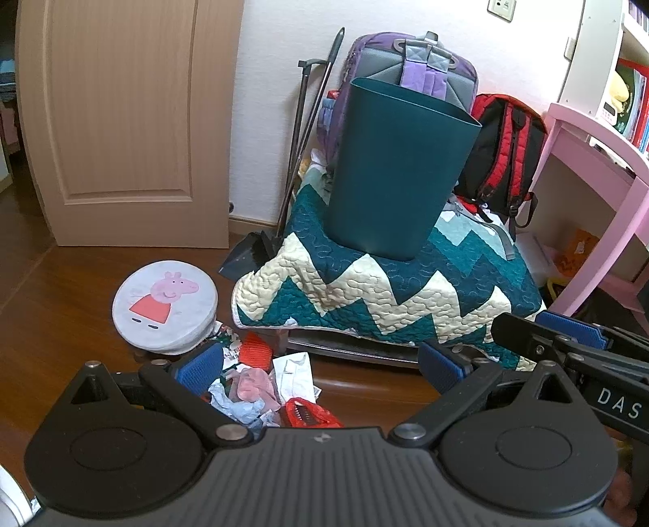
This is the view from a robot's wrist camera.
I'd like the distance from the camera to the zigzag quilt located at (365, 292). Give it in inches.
Roughly 21.6 in.

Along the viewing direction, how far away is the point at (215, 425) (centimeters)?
I'd estimate 6.2 cm.

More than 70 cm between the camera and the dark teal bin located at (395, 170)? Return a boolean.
False

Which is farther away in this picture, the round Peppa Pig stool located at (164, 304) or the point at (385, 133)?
The farther one is the round Peppa Pig stool located at (164, 304).

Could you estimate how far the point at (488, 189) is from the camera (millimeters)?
745 mm or so.

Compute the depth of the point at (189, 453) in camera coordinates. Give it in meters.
I'd estimate 0.050 m.

